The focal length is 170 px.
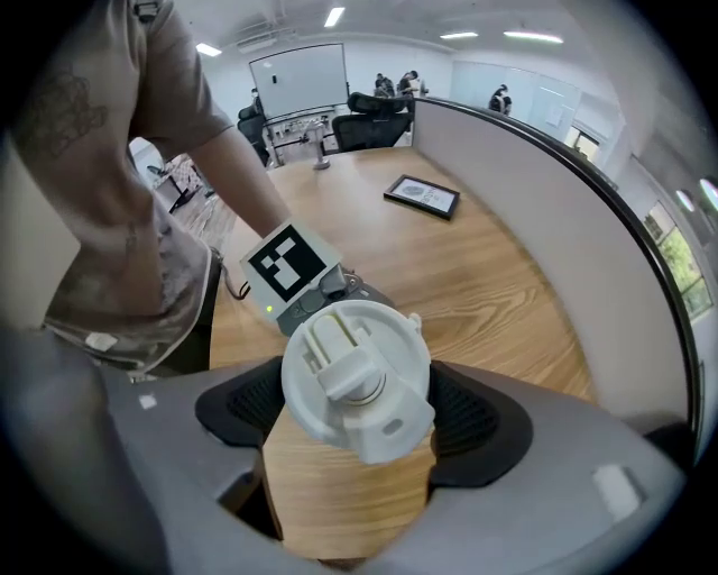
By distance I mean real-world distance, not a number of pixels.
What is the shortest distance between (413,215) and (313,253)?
0.372 m

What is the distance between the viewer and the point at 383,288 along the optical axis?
12.98 inches

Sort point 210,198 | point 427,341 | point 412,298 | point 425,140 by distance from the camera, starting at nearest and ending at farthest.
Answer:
1. point 427,341
2. point 412,298
3. point 425,140
4. point 210,198

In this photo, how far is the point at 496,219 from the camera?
418 millimetres

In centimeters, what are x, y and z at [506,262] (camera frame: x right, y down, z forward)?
(37.3, -4.6, 34.0)

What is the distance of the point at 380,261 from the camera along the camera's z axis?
1.190 ft

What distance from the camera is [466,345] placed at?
26.1 cm

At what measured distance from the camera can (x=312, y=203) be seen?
1.608 ft

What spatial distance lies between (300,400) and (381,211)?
1.514 feet

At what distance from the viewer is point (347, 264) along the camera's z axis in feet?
1.195

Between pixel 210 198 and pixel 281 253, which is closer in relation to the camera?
pixel 281 253

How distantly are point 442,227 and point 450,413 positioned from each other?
43.7 cm

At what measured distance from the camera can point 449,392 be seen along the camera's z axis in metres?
0.066

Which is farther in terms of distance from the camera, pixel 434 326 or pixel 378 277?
pixel 378 277

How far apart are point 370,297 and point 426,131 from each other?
849mm

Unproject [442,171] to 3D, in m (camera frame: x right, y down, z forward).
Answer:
(0.344, -0.442, 0.570)

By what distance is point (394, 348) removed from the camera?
0.085m

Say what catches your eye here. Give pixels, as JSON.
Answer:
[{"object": "white lid", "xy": [356, 383]}]
